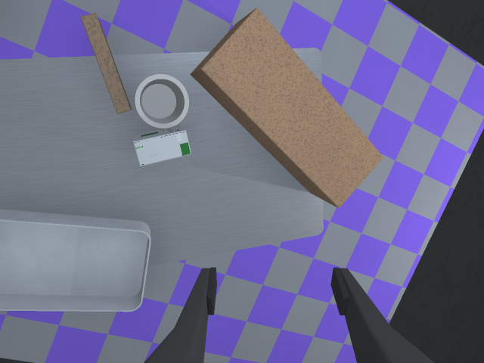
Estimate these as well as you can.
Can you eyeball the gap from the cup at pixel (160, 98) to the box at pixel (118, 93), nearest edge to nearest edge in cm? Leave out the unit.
0.5
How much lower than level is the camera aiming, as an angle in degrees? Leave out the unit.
69
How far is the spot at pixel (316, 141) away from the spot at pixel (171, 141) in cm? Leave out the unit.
15.7
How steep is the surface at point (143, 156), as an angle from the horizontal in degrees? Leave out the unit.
0
